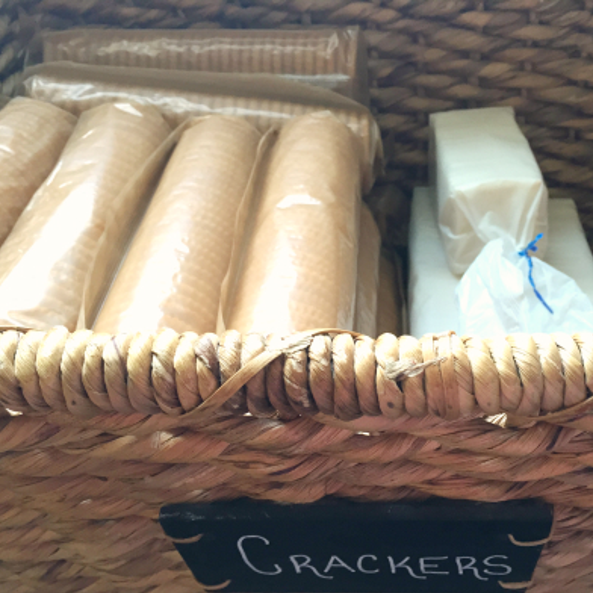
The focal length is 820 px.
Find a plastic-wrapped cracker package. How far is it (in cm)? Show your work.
Pixel: (203, 99)
Opposite edges: (27, 74), (375, 123)
Span in pixels = sqrt((375 - 27)^2 + (123 - 74)^2) = 351 px
Physical span ≈ 18.1 cm
Distance from the camera = focal length * physical span / span in pixels = 820 * 18.1 / 351 = 42.3 cm
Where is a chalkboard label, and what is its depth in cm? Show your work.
Pixel: (360, 545)
Opposite edges: (176, 545), (542, 548)
Span in pixels = sqrt((542 - 176)^2 + (548 - 545)^2) = 366 px
Physical span ≈ 12.8 cm
Distance from the camera = focal length * physical span / span in pixels = 820 * 12.8 / 366 = 28.7 cm
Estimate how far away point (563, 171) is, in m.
0.477
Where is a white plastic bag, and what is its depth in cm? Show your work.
Pixel: (484, 182)
Opposite edges: (474, 109), (492, 239)
Span in pixels = sqrt((492 - 474)^2 + (239 - 109)^2) = 131 px
Physical span ≈ 6.3 cm
Distance from the camera = focal length * physical span / span in pixels = 820 * 6.3 / 131 = 39.4 cm
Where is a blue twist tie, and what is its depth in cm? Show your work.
Pixel: (530, 262)
Opposite edges: (530, 242), (551, 313)
Span in pixels = sqrt((551 - 530)^2 + (313 - 242)^2) = 74 px
Physical span ≈ 3.5 cm
Distance from the camera = focal length * physical span / span in pixels = 820 * 3.5 / 74 = 38.8 cm
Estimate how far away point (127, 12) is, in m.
0.446
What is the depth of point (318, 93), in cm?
42.5
